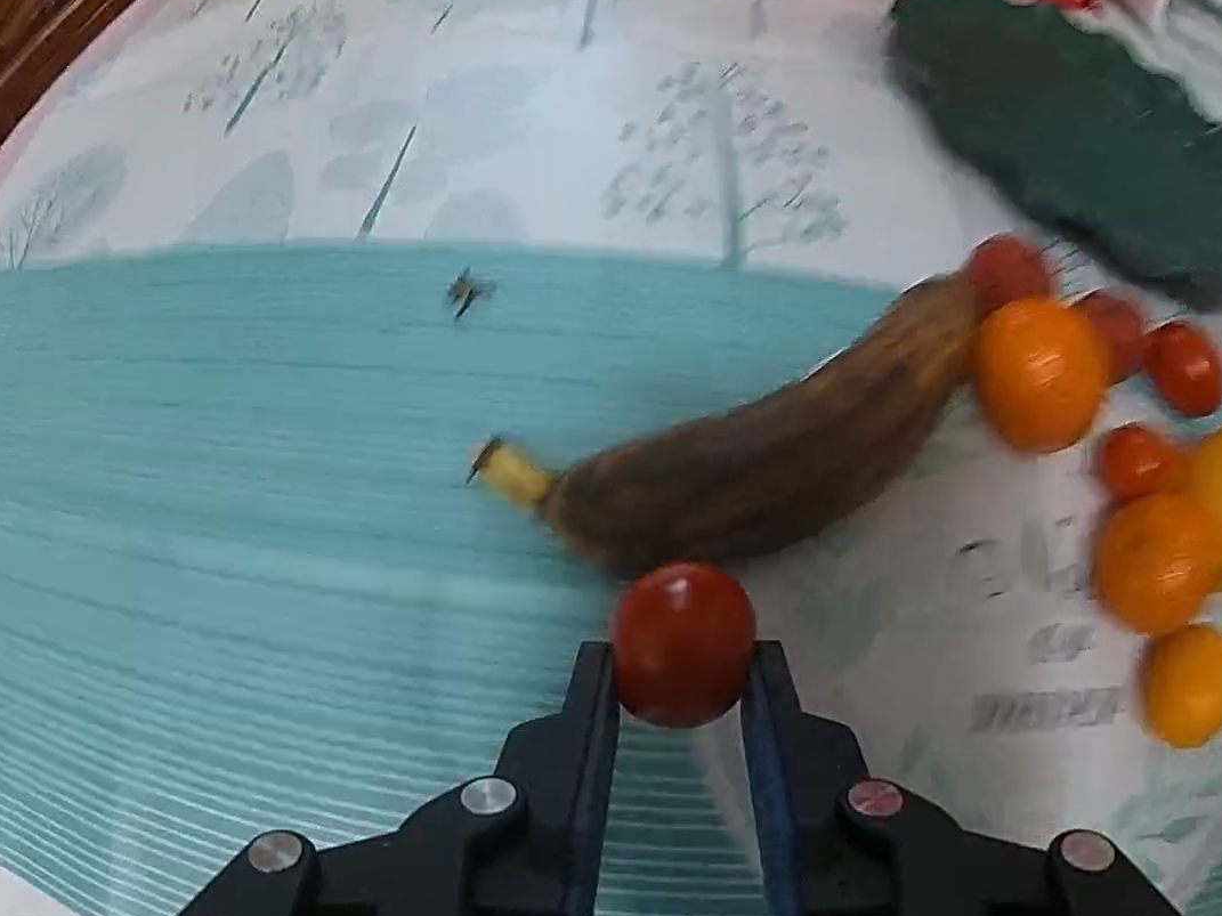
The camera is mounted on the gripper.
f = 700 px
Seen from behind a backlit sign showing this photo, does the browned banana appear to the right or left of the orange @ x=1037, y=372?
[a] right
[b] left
a
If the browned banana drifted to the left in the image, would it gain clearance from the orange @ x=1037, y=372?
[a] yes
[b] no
a
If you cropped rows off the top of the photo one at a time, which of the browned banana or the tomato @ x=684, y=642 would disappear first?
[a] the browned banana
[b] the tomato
a
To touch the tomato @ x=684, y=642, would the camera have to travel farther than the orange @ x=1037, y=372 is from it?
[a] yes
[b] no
b
